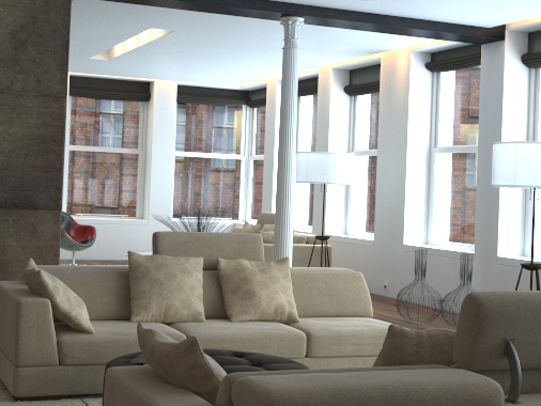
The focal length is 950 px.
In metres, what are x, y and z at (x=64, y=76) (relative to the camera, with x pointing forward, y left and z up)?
(8.34, 1.83, 1.12)

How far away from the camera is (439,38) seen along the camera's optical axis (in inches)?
387

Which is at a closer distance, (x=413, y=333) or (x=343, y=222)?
(x=413, y=333)

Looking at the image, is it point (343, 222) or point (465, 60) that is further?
point (343, 222)

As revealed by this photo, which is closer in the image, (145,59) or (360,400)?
(360,400)

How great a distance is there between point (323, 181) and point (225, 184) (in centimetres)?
577

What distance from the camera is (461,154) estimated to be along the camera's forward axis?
10.9 metres

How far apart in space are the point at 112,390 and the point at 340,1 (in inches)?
235

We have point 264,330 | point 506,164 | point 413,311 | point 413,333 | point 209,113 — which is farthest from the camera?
point 209,113

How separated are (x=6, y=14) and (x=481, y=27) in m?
4.67

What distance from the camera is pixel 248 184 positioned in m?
16.7

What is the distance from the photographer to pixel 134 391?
10.1 ft

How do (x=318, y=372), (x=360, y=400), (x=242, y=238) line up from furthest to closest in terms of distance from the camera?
(x=242, y=238)
(x=318, y=372)
(x=360, y=400)

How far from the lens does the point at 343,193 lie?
43.9 ft

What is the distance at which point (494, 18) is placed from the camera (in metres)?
9.14

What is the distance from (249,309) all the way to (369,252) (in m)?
6.12

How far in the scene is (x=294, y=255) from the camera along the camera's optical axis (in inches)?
465

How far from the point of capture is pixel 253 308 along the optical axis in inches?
243

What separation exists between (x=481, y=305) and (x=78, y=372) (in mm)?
2957

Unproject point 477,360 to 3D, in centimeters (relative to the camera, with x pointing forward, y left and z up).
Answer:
(314, -67, -51)

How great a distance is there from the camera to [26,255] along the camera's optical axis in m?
8.25

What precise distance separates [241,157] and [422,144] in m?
5.73

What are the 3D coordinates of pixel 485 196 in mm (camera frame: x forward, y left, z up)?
(9953, -2244, 75)
